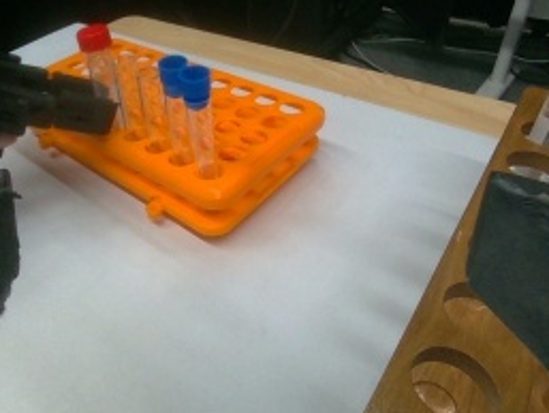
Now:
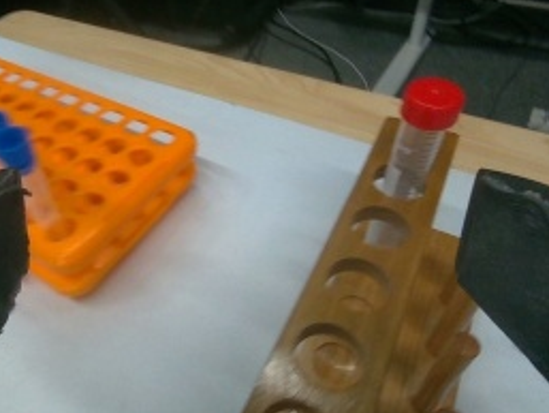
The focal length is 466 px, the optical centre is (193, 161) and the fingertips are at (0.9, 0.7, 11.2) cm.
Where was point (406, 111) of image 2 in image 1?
out of view
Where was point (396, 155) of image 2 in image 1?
out of view
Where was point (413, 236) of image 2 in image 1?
out of view
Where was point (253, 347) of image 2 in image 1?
[389, 297]
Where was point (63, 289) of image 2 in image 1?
[202, 228]
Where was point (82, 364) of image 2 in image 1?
[221, 294]
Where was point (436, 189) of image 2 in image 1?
out of view
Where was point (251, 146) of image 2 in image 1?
[365, 131]
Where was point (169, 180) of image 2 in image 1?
[296, 147]
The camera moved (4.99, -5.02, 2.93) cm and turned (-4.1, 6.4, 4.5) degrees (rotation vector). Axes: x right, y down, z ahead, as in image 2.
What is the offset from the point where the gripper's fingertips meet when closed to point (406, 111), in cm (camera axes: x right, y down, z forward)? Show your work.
Same point in image 1: out of view, so can't triangulate
Depth ≈ 17.9 cm
Right of the camera = (x - centre x) × depth / focal length = (406 - 193) × 17.9 / 466 = 8.2 cm
Down from the camera = (y - centre y) × depth / focal length = (111 - 161) × 17.9 / 466 = -1.9 cm
Offset = (right, down, depth) - fingertips = (8.2, -1.9, 17.9) - (0.9, 0.7, 11.2) = (7.3, -2.6, 6.7) cm
Between the fingers? no
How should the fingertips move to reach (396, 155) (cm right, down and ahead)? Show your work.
Same point in image 1: out of view, so can't triangulate
Depth ≈ 19.6 cm
Right of the camera = (x - centre x) × depth / focal length = (396 - 193) × 19.6 / 466 = 8.5 cm
Down from the camera = (y - centre y) × depth / focal length = (155 - 161) × 19.6 / 466 = -0.3 cm
Offset = (right, down, depth) - fingertips = (8.5, -0.3, 19.6) - (0.9, 0.7, 11.2) = (7.6, -1.0, 8.4) cm
Between the fingers? no
